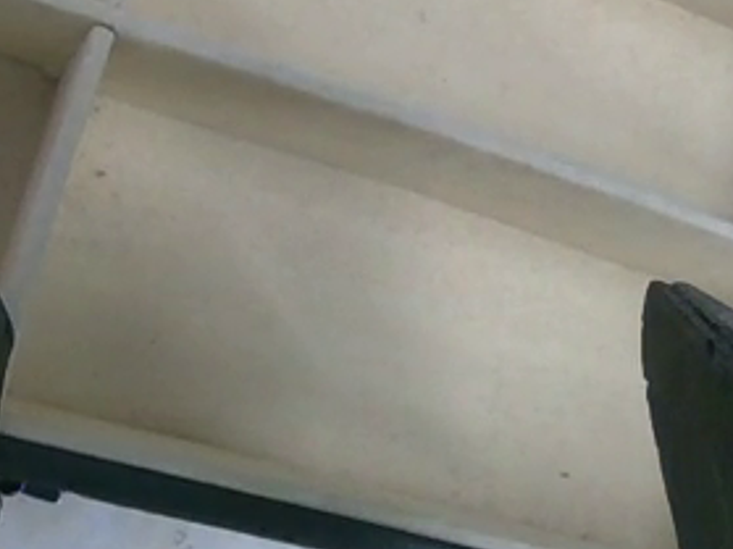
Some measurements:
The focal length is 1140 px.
The 3D distance between the spot at pixel 468,350 and the spot at pixel 726,174 comes to 7.4 cm.
The z-distance from the camera to the spot at pixel 605,85 is 24.5 cm.
The spot at pixel 468,350 sits 23.2 cm from the camera.
Between the spot at pixel 726,174 and the spot at pixel 295,166, the one that comes first in depth is the spot at pixel 295,166.
